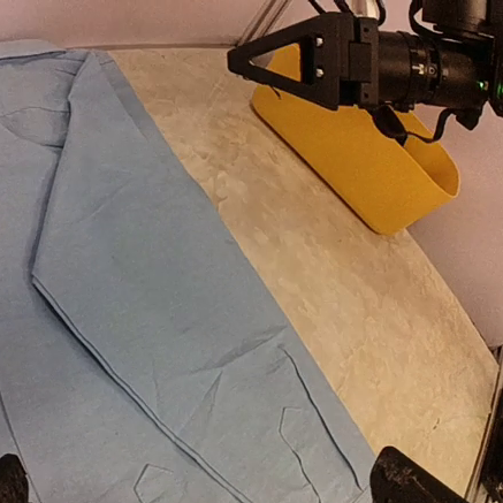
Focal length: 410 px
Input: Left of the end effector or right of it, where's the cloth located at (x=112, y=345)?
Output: left
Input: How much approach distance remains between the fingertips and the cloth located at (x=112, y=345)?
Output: 16.1 centimeters
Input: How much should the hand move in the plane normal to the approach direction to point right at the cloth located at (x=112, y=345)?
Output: left by 5.6 centimeters, down by 7.4 centimeters
